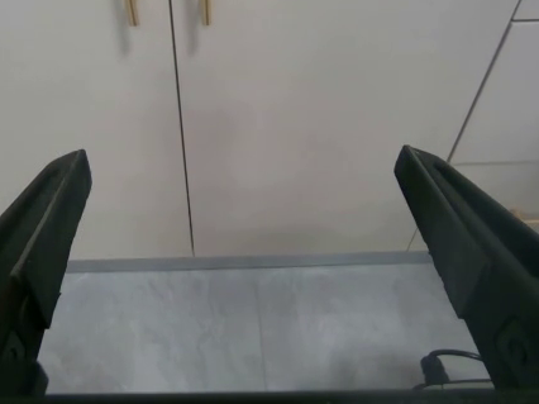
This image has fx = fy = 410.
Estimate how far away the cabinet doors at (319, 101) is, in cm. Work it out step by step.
True size ≈ 39.4 cm
Endpoints: (182, 101), (471, 101)
Apparent size = 471 − 182 = 289 px
Distance = focal length × true size ÷ apparent size = 410 × 39.4 ÷ 289 = 55.9 cm
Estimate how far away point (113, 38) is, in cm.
48.9
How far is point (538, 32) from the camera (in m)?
0.492
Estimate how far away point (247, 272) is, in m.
0.865
